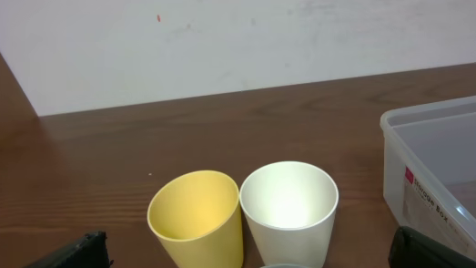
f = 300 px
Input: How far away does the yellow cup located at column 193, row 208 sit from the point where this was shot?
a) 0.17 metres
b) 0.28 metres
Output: b
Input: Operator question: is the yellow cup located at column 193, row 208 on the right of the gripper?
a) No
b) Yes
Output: a
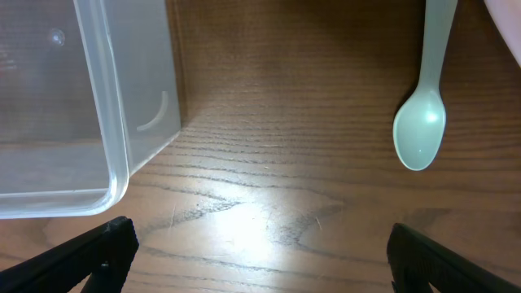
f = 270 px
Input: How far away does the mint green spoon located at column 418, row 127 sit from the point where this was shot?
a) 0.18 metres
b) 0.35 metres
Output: a
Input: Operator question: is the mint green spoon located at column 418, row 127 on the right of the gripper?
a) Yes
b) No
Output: a
